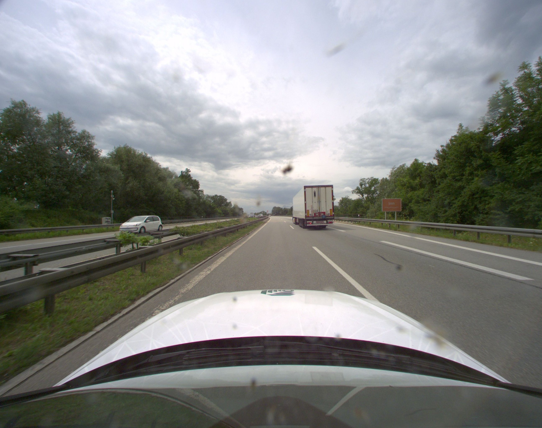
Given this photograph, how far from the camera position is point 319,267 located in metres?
5.99

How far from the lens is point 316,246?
9.69 meters

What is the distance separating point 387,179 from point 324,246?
1766 inches

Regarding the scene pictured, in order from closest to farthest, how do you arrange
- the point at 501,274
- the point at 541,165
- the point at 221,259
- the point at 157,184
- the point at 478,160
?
the point at 501,274 → the point at 221,259 → the point at 541,165 → the point at 478,160 → the point at 157,184

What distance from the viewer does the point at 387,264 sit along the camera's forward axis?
608cm

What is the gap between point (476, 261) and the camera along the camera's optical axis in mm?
6193

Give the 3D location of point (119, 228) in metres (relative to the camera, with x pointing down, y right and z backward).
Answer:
(1.71, -17.39, -22.66)

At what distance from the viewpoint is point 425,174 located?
64.5 ft

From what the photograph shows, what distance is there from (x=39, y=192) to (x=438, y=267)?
3204cm

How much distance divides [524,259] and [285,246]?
816cm

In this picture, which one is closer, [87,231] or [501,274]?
[501,274]

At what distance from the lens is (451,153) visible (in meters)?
15.5

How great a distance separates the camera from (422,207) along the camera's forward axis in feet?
57.6

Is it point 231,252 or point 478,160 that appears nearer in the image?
point 231,252

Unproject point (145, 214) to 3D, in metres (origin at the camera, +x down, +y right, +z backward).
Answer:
(0.24, -21.61, -33.84)

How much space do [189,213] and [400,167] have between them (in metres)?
51.6

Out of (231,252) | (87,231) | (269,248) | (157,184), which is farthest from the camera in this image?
(157,184)

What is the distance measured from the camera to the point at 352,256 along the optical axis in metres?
7.38

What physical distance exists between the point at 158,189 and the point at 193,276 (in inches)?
1426

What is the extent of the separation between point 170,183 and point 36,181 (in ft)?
104

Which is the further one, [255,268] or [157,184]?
[157,184]

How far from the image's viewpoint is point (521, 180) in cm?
1142

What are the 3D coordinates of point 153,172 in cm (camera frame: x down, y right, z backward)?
(-711, -2190, -3656)
